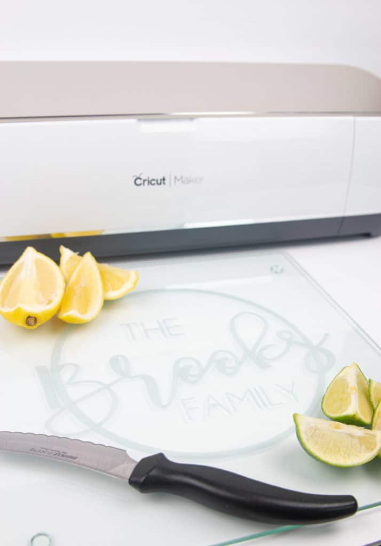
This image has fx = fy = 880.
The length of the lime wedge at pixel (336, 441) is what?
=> Around 4.9 centimetres long.
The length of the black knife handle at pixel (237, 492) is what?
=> Around 12.0 centimetres long.
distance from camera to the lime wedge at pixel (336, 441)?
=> The camera is 51.3 centimetres from the lime wedge at pixel (336, 441).
